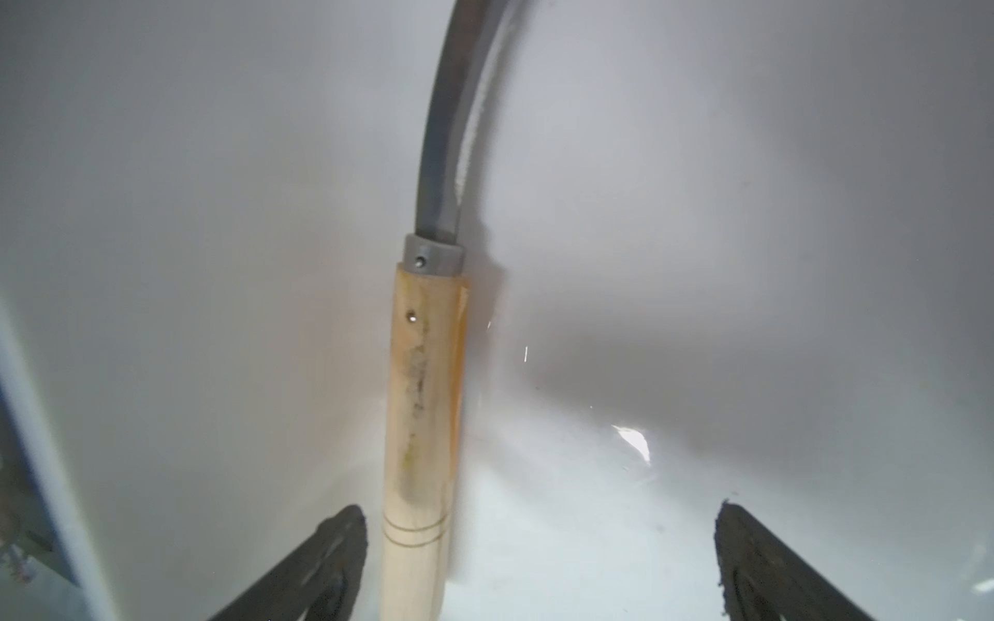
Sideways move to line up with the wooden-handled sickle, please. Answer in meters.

left 0.027m

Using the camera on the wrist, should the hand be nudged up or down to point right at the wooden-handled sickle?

up

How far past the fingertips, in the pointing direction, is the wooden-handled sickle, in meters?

~0.028m

